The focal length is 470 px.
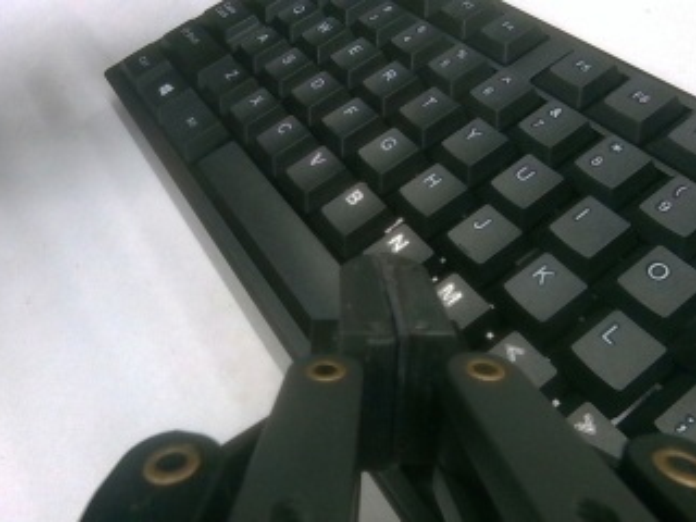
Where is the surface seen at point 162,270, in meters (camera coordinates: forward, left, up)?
(0.147, 0.059, -0.003)

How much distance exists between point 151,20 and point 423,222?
7.41 inches

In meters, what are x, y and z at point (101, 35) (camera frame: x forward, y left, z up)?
(0.226, 0.121, 0.110)

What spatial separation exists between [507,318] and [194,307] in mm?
87

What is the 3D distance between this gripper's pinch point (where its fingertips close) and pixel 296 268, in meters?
0.021

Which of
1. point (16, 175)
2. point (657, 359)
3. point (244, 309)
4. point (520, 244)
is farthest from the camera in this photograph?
point (16, 175)

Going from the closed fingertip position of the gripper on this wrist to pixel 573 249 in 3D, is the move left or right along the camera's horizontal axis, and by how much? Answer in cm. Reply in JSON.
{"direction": "right", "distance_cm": 4.5}

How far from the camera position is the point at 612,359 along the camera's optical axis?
95 millimetres

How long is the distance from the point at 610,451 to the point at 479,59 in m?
0.115

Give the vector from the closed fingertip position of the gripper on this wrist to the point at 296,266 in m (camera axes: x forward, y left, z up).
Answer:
(0.006, 0.019, 0.007)

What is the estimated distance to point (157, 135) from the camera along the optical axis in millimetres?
163

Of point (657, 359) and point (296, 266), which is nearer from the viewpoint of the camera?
point (657, 359)

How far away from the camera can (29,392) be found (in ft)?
0.434

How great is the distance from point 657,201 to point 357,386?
91 millimetres

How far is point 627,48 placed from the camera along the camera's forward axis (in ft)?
0.543

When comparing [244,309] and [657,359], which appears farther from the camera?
[244,309]

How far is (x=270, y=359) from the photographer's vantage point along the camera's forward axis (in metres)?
0.125

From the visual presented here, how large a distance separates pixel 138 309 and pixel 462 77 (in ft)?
0.398

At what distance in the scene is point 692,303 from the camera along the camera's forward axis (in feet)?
0.325

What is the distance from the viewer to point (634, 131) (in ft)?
0.410

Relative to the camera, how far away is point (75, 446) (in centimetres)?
12.1

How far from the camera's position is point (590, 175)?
0.118 metres

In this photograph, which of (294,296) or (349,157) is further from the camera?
(349,157)

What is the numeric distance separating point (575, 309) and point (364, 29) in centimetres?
12.1

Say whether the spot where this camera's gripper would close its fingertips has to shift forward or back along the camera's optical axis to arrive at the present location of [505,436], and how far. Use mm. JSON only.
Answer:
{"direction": "back", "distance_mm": 57}

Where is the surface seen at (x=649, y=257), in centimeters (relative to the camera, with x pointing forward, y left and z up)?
(10.5, -6.6, 0.1)

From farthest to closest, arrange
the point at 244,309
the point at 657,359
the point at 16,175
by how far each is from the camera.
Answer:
the point at 16,175 → the point at 244,309 → the point at 657,359
